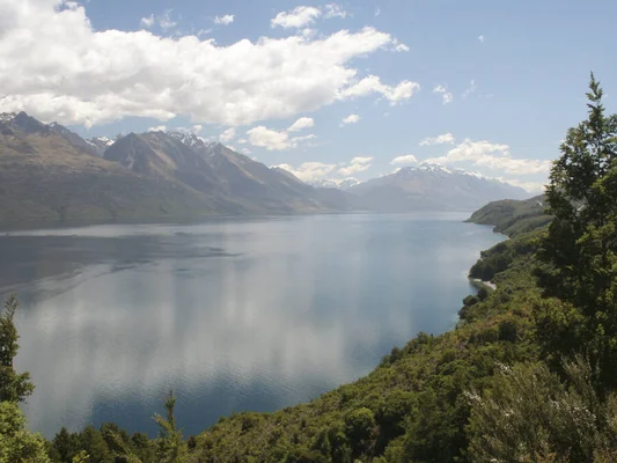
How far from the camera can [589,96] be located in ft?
66.2

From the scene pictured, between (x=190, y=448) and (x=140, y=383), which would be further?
(x=140, y=383)

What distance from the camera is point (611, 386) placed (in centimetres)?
1573

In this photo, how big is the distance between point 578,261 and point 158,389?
58.8 meters

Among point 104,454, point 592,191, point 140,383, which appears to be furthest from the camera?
point 140,383

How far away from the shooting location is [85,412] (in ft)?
183

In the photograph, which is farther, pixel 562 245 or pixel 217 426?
pixel 217 426

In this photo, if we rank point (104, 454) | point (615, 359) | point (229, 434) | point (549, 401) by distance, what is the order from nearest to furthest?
1. point (549, 401)
2. point (615, 359)
3. point (104, 454)
4. point (229, 434)

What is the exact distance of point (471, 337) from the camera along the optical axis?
43488mm

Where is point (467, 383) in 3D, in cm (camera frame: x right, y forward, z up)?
(1082, 2805, -1037)

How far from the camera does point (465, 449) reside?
2098 centimetres

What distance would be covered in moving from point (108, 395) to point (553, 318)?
200 feet

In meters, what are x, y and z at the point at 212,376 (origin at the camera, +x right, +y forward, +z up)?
(-14.84, 65.14, -22.54)

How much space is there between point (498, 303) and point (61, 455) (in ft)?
216

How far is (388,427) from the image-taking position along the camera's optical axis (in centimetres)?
3411

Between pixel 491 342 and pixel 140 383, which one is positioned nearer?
pixel 491 342

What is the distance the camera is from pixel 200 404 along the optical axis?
5785 centimetres

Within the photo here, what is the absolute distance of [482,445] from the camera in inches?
520

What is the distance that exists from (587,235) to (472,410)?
9.55m

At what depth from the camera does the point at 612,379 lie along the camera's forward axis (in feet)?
51.9

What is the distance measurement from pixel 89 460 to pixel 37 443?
1800cm

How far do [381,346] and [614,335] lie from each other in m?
62.0

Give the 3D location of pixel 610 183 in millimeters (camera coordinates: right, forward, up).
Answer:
(14049, 18927, 2228)
